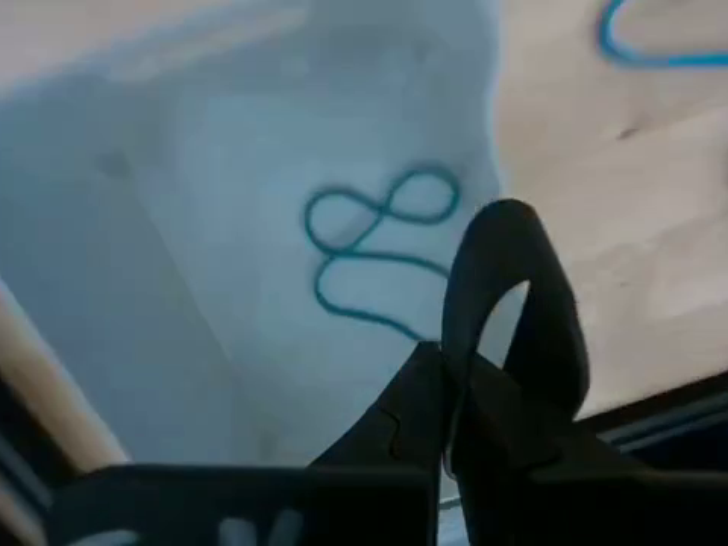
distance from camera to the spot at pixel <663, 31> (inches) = 7.3
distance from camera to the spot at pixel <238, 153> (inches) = 7.6
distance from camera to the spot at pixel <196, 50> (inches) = 7.1
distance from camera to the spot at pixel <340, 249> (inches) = 8.3
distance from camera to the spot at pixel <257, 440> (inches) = 9.8
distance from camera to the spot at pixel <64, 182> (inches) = 7.7
